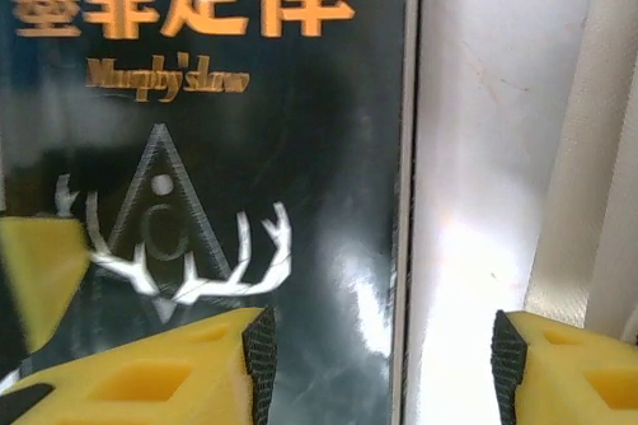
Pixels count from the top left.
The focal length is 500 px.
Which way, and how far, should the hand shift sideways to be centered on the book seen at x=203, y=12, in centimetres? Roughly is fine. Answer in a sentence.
The side offset from the fingertips to the book seen at x=203, y=12 works out to 5 cm to the left.
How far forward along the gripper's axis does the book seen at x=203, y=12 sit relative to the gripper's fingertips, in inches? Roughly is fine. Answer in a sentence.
Moving straight along its axis, the tool tip reaches the level of the book seen at x=203, y=12 after 3 in.
